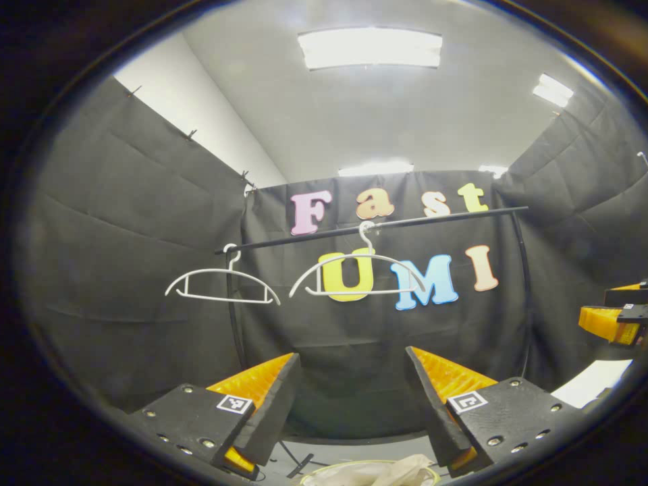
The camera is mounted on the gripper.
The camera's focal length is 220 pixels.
[request] which one closer to camera, the spot at pixel (x=435, y=144) or the spot at pixel (x=282, y=142)?
[reply] spot at pixel (x=435, y=144)
[request] which one closer to camera, the spot at pixel (x=489, y=175) or the spot at pixel (x=519, y=328)?
[reply] spot at pixel (x=519, y=328)
[request] Can you estimate how far the spot at pixel (x=282, y=142) is from the spot at pixel (x=221, y=307) (millimeters)? Digits only.
[reply] 3027
[request] Guess how far the spot at pixel (x=190, y=250) is from the lens. I need it in millimeters. Digits only.
[reply] 978
[request] Kindly provide the distance between the spot at pixel (x=466, y=229) and the spot at pixel (x=519, y=328). I need it in millimeters. Digits only.
[reply] 721
[request] How far is the spot at pixel (x=466, y=229) from where the picture was taken (millimeters)? Digits only.
[reply] 1011
[request] distance camera the spot at pixel (x=221, y=307)
I need it in millimeters. Digits only.
[reply] 1058
